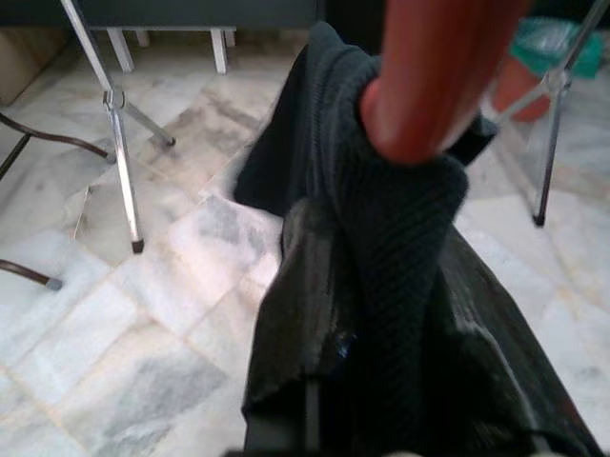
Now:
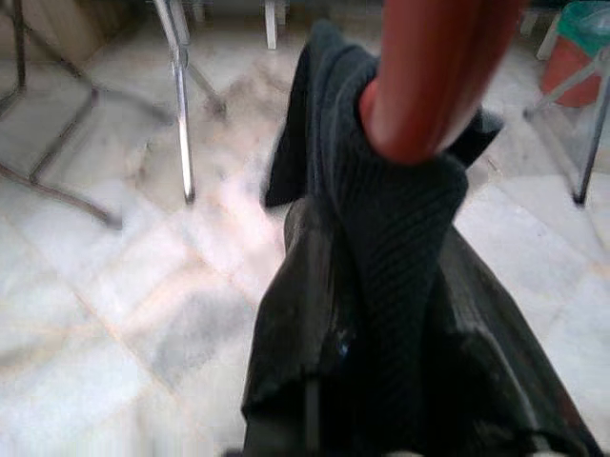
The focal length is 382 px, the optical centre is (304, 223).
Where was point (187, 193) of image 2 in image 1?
[133, 241]
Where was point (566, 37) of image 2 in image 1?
[514, 56]
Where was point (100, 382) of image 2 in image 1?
out of view
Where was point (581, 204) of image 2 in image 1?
[541, 224]
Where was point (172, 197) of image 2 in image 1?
[117, 247]
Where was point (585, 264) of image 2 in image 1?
[550, 289]
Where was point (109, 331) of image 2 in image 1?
[47, 416]
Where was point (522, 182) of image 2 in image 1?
[483, 205]
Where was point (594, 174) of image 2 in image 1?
[551, 192]
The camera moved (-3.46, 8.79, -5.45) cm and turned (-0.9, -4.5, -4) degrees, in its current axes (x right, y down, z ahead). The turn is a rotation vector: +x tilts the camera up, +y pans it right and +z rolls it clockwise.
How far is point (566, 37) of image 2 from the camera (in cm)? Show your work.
Match in image 1: (514, 56)
Lens distortion: small
Without the rotation = (514, 56) rotated by (0.9, 4.5, 4) degrees = (569, 57)
Disparity in y = 57 − 37 = 20 px
Pixels from centre = 57 − 223 = -166 px
Depth = (focal length × move down − pixels from centre × move ahead) ÷ disparity = (382 × 8.79 − (-166) × (-5.45)) ÷ 20 = (3357.78 − 904.7) ÷ 20 = 2453.08 ÷ 20 = 122.7 cm
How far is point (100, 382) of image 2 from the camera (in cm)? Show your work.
Match in image 1: out of view, so can't triangulate
Estimated depth ≈ 74.9 cm
